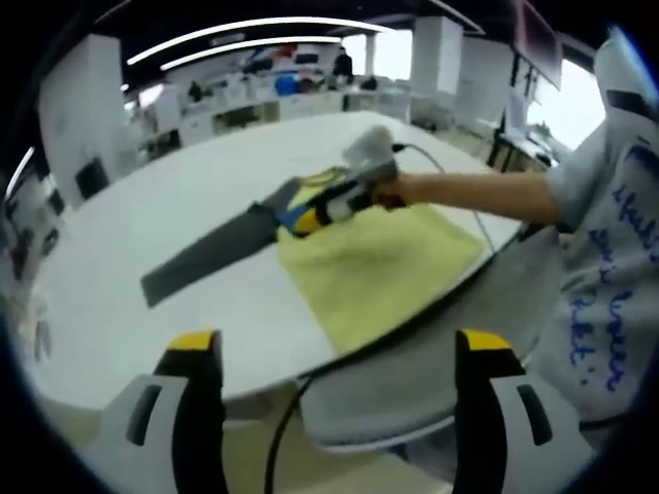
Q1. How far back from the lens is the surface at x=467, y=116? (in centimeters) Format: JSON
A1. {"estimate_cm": 377.4}

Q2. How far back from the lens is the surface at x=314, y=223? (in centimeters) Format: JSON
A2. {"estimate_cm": 36.7}

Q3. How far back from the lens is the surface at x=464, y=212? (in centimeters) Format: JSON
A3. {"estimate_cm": 48.4}

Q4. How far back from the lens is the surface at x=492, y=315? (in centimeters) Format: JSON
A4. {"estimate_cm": 29.8}

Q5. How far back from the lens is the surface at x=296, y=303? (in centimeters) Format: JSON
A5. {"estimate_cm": 31.4}

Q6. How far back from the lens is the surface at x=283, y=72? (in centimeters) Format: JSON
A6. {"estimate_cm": 466.5}

